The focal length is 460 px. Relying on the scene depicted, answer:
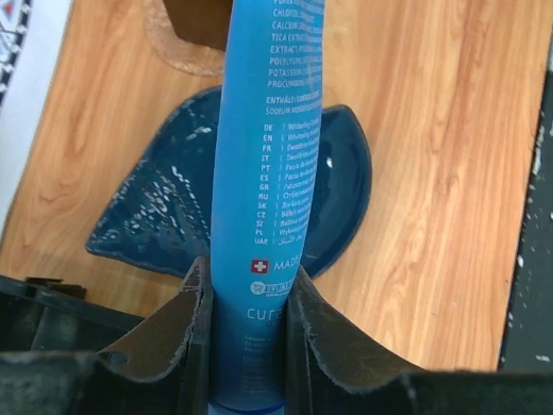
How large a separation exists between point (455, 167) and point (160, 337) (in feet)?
1.092

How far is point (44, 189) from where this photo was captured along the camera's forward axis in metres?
0.366

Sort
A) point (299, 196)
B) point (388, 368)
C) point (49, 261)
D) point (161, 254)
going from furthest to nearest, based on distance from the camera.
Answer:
point (49, 261) > point (161, 254) > point (299, 196) > point (388, 368)

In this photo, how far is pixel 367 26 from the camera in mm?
391

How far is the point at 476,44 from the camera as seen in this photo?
0.388 metres

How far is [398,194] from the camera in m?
0.365

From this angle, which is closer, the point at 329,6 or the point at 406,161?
the point at 406,161

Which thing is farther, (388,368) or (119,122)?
(119,122)

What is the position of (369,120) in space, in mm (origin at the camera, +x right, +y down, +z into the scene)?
(75, -70, 376)

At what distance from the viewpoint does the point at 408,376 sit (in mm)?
41

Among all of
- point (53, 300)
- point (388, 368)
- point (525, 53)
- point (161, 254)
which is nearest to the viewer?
point (388, 368)

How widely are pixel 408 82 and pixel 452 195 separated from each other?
0.099 meters

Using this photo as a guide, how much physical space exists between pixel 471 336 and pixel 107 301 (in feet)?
0.907

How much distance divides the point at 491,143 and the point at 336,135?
130mm

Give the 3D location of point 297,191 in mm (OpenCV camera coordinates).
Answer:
(4, -4, 100)

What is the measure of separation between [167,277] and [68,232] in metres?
0.089

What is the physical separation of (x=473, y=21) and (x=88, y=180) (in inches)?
13.57

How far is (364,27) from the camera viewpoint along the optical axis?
1.284 feet

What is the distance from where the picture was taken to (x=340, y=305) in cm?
34.9

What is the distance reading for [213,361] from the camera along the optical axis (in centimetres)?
11.7

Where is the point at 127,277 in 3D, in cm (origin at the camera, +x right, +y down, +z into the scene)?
(-11.7, 5.4, 35.3)

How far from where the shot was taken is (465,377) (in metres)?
0.035
